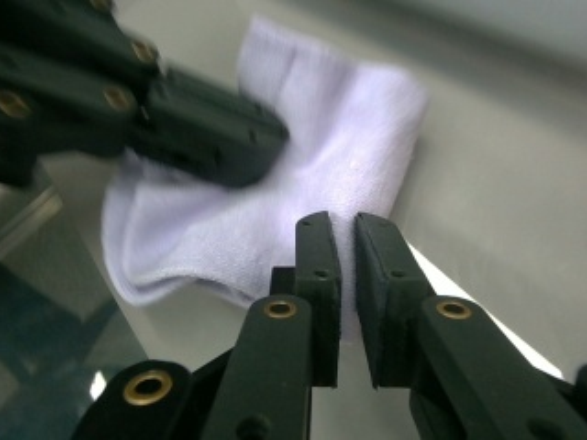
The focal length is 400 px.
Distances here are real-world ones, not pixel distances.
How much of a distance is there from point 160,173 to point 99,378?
0.071 metres

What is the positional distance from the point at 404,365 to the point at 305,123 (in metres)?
0.076

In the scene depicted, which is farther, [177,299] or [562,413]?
[177,299]

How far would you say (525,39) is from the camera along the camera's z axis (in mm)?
135

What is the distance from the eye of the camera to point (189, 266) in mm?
110

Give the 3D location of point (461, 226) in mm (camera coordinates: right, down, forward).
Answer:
(51, 2, 120)

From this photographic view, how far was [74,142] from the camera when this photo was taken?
0.101 meters

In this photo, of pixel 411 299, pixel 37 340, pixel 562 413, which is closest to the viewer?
pixel 562 413

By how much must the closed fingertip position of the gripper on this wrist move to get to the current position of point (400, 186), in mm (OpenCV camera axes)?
(23, -18, 21)

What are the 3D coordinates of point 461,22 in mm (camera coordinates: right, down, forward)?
(65, -76, 151)

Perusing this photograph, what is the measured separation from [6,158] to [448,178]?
0.123 m

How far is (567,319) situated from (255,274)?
0.082 m

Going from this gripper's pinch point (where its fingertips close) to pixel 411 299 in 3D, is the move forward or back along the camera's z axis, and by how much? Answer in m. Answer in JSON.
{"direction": "back", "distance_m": 0.041}

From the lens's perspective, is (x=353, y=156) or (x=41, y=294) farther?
(x=41, y=294)

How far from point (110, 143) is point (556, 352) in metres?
0.126

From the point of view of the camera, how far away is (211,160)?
0.107 m

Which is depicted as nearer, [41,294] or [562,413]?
[562,413]

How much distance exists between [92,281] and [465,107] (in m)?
0.152

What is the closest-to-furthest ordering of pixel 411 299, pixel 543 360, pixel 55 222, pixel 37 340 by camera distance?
pixel 411 299, pixel 543 360, pixel 37 340, pixel 55 222

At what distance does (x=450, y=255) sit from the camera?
11.7 cm

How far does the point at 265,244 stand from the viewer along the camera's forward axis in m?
0.112

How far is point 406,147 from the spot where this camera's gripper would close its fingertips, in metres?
0.034

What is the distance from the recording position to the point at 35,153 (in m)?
0.096

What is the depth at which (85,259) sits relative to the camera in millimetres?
161

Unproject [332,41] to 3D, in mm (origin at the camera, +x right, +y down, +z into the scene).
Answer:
(18, -80, 177)

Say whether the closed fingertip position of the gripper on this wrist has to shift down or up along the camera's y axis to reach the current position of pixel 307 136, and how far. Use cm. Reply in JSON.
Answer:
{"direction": "up", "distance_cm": 3.2}

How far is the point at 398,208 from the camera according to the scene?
0.129m
